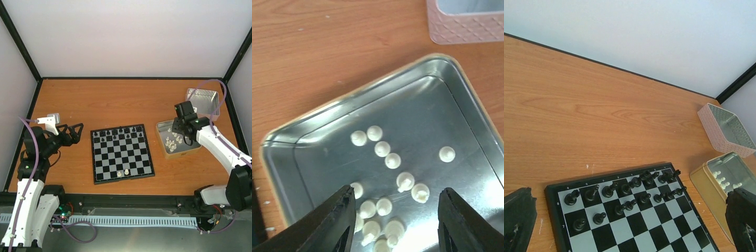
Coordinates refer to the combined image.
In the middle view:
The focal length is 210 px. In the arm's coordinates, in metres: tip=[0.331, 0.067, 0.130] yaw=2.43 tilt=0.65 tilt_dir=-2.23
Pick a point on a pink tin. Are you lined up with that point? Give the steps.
Pink tin: pixel (495, 23)
Spot straight below the gripper: (404, 175)
Offset right in the image ≈ 0.090 m
Offset up in the image ≈ 0.145 m
Image right, in the arm's axes = (cos(yaw), sin(yaw)) = (cos(2.43), sin(2.43)) = (-0.757, 0.653)
Image up, in the arm's axes = (-sin(yaw), cos(yaw)) = (-0.653, -0.757)
Move = offset right · image right + offset up · image up = 0.090 · (-0.757, 0.653) + 0.145 · (-0.653, -0.757) = (-0.163, -0.051) m
Target = tip + move = (0.331, 0.067) + (-0.163, -0.051) = (0.168, 0.016) m
Distance to move = √((-0.163)² + (-0.051)²) = 0.171 m
Lined up (within 0.02 m)? 0.171 ≥ 0.02, so no
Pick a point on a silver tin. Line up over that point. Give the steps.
Silver tin: pixel (475, 136)
Spot straight below the gripper: (404, 175)
Offset right in the image ≈ 0.074 m
Offset up in the image ≈ 0.039 m
Image right, in the arm's axes = (cos(yaw), sin(yaw)) = (cos(2.43), sin(2.43)) = (-0.757, 0.653)
Image up, in the arm's axes = (-sin(yaw), cos(yaw)) = (-0.653, -0.757)
Move = offset right · image right + offset up · image up = 0.074 · (-0.757, 0.653) + 0.039 · (-0.653, -0.757) = (-0.081, 0.019) m
Target = tip + move = (0.331, 0.067) + (-0.081, 0.019) = (0.250, 0.086) m
Distance to move = √((-0.081)² + 0.019²) = 0.083 m
Lined up to begin with (within 0.02 m)? 0.083 ≥ 0.02, so no
